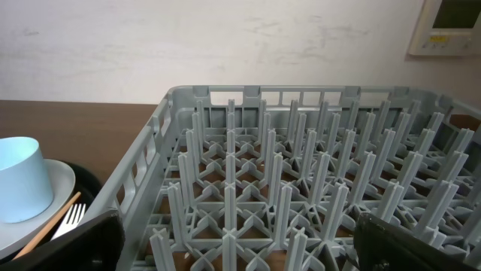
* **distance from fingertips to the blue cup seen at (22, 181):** 26.1 centimeters
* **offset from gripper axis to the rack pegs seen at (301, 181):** 9.0 centimeters to the right, then 13.6 centimeters down
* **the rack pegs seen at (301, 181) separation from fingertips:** 27.5 centimeters
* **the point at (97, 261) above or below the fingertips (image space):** below
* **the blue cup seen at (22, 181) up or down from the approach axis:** down
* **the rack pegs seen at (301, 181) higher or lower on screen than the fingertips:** higher
